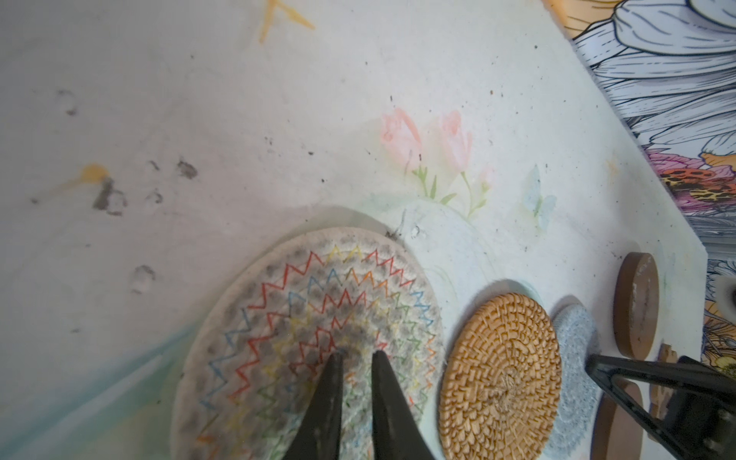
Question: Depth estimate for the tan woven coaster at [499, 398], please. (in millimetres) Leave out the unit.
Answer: 151

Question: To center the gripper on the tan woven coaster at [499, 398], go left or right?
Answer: right

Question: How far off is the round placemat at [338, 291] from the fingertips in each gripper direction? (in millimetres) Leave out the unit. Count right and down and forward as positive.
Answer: [-7, -22, 15]

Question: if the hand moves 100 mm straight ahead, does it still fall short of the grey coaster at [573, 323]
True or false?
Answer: false

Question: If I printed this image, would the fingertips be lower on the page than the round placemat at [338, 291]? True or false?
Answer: true

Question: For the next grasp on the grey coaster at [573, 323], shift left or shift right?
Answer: right

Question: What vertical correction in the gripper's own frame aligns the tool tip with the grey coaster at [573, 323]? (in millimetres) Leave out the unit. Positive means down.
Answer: 69

